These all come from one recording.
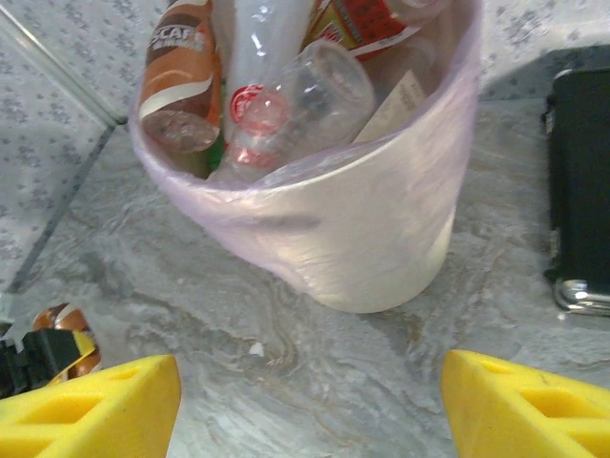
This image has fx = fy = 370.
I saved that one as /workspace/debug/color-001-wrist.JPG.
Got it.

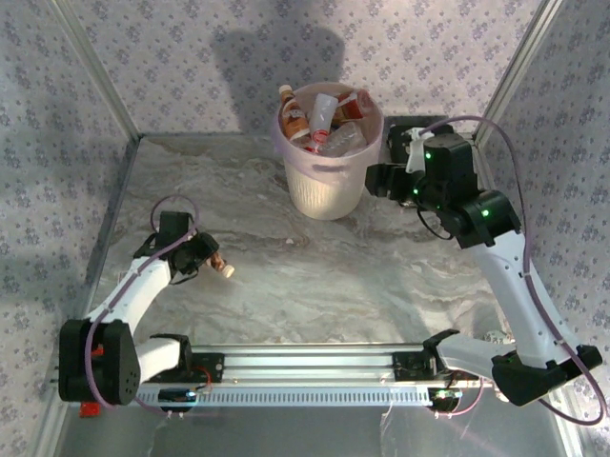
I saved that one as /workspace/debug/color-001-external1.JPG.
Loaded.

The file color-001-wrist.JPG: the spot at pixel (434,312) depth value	433 mm
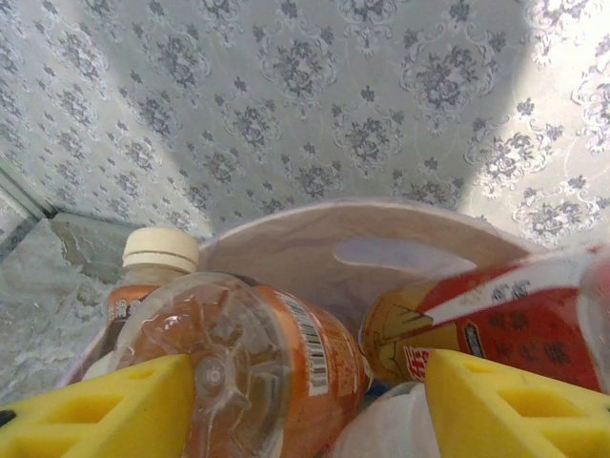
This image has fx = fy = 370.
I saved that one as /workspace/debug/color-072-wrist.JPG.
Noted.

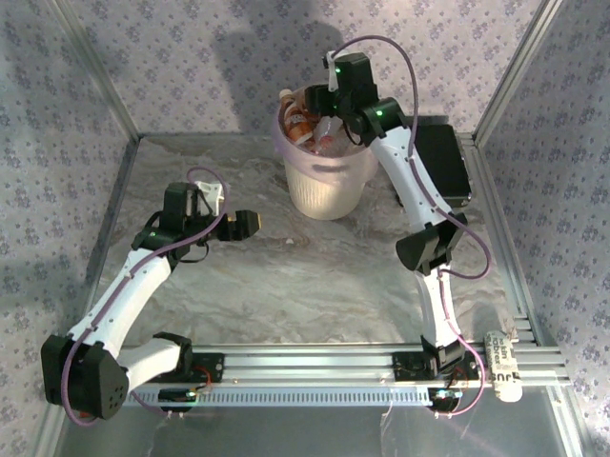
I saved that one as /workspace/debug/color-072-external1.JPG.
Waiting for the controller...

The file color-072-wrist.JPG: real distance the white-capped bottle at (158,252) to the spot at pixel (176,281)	44 mm
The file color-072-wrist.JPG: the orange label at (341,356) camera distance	127 mm
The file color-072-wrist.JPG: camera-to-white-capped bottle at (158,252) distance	154 mm
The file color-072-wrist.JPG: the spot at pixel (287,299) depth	119 mm
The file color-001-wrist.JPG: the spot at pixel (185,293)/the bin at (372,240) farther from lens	the spot at pixel (185,293)
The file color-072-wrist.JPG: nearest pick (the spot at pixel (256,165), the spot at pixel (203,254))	the spot at pixel (203,254)
